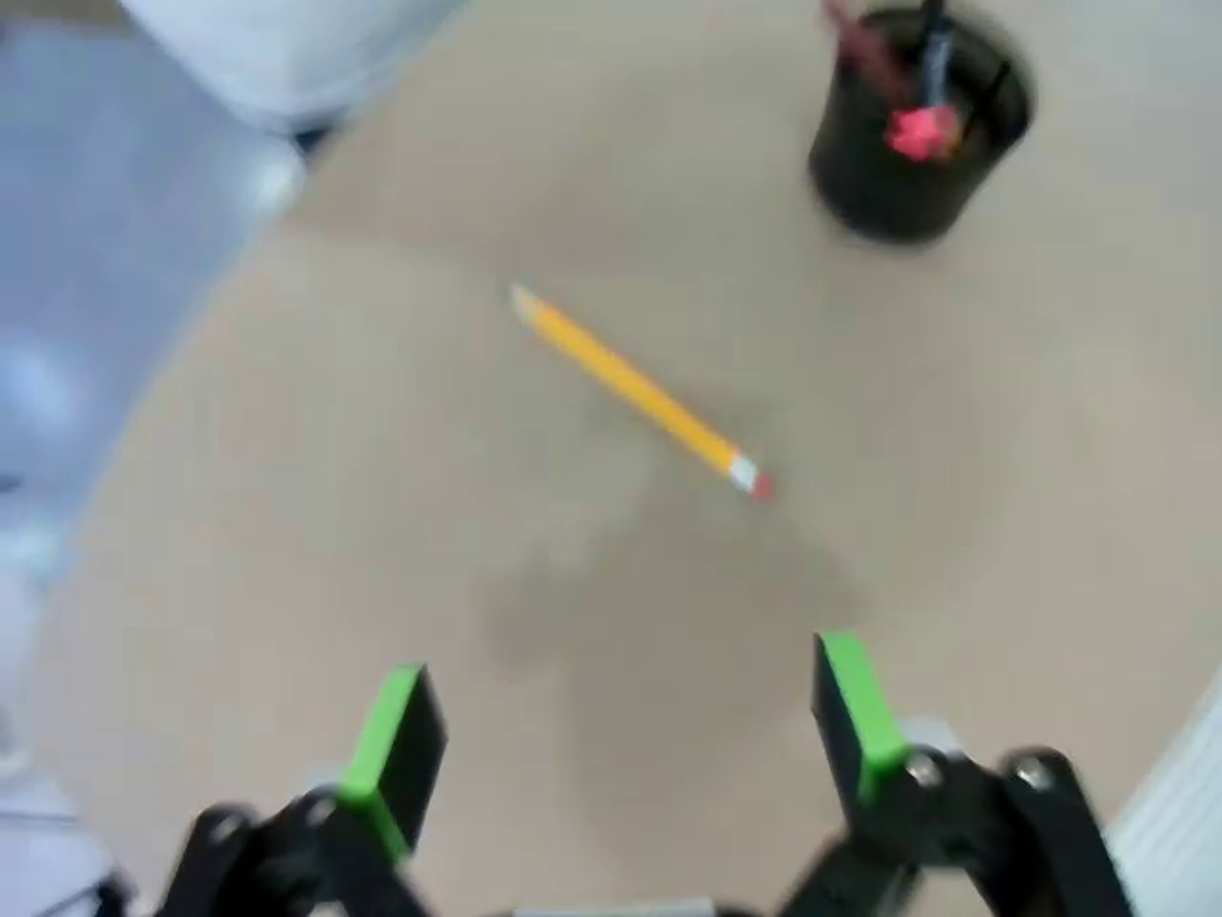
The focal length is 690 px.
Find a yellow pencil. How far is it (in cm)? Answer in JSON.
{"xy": [558, 329], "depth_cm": 32.1}
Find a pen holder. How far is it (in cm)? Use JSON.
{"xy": [892, 199], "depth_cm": 26.4}
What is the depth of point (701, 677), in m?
0.311
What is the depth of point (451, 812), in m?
0.325
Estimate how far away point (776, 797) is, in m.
0.305
